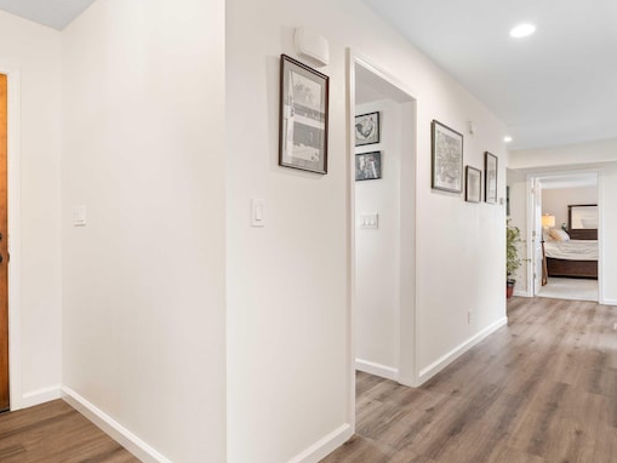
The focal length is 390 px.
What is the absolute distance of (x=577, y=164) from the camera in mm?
6145

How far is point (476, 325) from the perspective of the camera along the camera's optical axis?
3949 millimetres

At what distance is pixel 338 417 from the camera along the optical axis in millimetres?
2052

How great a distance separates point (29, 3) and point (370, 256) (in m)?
2.73

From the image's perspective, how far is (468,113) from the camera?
3.75 meters

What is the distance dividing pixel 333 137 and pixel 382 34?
0.92m

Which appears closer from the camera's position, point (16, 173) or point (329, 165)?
point (329, 165)

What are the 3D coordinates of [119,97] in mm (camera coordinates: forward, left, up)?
(2033, 991, 700)

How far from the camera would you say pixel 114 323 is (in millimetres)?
2063

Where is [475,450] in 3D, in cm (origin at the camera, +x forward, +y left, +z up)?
(203, -85, -111)

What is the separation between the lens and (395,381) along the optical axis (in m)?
2.93

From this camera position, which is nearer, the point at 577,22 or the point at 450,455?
the point at 450,455

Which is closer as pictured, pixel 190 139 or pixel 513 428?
pixel 190 139

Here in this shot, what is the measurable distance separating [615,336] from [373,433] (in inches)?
139

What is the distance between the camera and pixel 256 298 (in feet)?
5.25

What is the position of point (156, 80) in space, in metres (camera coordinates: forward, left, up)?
(1.79, 0.70, 0.69)

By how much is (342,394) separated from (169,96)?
1.69m

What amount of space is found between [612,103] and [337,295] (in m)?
4.00

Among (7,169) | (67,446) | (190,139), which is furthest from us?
(7,169)

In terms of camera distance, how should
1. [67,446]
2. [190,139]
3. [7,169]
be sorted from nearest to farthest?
[190,139]
[67,446]
[7,169]

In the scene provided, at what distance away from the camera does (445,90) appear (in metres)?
3.30

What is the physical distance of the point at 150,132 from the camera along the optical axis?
1824mm

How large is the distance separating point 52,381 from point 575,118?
574cm
